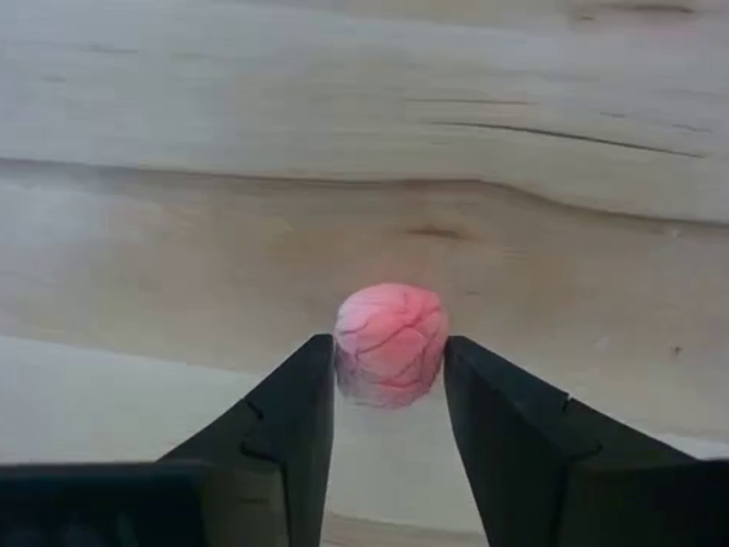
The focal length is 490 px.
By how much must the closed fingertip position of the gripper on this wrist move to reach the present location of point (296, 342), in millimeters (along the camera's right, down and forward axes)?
(-26, -1, 19)

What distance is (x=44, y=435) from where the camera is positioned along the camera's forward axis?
5.77 inches

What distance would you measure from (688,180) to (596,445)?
74mm

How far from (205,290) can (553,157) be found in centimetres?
8.9

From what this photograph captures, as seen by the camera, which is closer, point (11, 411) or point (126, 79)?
point (126, 79)

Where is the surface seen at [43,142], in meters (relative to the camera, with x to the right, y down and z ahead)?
(-0.076, -0.031, 0.115)

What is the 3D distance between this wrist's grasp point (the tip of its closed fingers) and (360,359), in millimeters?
10

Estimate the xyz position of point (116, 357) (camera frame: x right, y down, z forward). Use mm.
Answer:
(-69, 23, 135)

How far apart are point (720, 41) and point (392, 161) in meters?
0.068

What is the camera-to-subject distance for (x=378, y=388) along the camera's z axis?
10.7cm

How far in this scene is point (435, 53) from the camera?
102 mm

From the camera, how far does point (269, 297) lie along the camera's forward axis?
0.409ft

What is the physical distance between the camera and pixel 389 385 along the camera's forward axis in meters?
0.106

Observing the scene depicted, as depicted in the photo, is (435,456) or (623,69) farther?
(435,456)

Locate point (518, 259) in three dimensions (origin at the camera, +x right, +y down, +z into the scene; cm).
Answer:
(3.6, -0.3, 11.6)

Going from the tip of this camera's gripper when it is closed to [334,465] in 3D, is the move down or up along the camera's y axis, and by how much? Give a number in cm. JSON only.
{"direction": "down", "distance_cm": 3.7}

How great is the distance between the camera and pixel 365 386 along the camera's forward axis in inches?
4.22

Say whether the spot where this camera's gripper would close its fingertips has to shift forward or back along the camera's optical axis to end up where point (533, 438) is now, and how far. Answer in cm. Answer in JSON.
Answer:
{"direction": "back", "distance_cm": 4.2}

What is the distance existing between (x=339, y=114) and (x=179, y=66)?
0.036 meters

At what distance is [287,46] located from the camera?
0.103m

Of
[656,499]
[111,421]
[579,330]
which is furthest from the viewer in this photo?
[111,421]

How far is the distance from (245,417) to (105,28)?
91mm

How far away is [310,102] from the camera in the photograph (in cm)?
10.7

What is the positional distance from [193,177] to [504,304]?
8.0 centimetres

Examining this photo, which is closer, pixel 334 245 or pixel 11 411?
pixel 334 245

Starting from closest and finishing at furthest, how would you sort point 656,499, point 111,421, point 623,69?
point 656,499, point 623,69, point 111,421

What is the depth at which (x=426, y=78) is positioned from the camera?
10.4 cm
